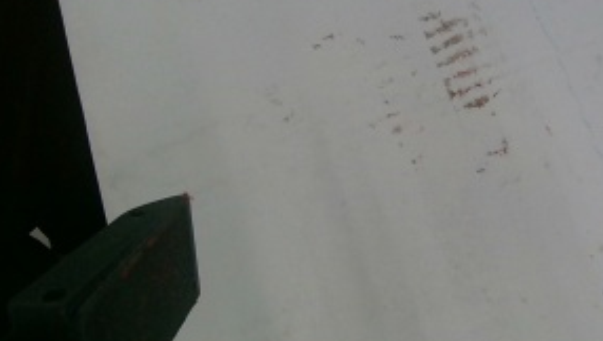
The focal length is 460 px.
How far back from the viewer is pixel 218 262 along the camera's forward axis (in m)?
0.28

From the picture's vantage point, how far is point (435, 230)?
0.875 ft

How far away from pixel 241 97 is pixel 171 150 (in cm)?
5.4

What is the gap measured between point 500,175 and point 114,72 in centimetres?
25.3

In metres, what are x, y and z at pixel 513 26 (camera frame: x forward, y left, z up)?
(0.290, -0.140, 0.095)

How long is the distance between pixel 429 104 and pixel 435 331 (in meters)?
0.14

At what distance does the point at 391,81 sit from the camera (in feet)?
0.95

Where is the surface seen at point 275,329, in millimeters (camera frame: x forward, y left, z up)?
(265, 14, -92)

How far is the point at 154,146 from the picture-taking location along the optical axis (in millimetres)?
298

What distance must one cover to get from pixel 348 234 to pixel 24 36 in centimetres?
33.5

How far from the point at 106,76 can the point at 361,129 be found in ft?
0.55

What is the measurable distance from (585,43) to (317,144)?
0.19 m

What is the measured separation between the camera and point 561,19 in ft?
0.94

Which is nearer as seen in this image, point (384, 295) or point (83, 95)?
point (384, 295)

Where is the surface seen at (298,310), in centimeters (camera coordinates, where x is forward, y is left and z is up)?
(26.6, 0.1, -8.2)

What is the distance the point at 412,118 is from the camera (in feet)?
0.93

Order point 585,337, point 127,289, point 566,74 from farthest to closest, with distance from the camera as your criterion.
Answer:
1. point 566,74
2. point 585,337
3. point 127,289

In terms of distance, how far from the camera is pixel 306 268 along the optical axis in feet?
0.89

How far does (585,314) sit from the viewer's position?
0.25 meters

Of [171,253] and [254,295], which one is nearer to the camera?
[171,253]

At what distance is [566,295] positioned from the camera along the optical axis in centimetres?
25.0

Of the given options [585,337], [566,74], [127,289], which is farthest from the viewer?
[566,74]
